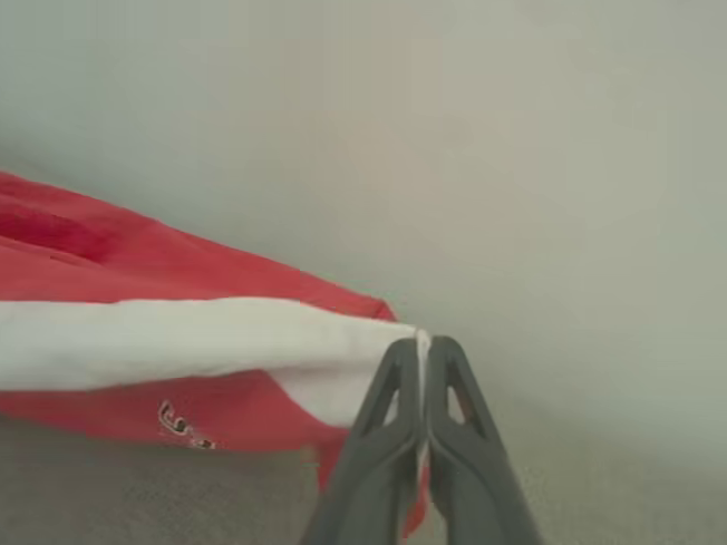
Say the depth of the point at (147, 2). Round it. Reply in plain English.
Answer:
I'd estimate 50cm.
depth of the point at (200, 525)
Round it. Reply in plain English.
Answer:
Depth: 23cm.
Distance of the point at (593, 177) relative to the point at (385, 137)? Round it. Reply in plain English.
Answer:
The distance is about 16cm.
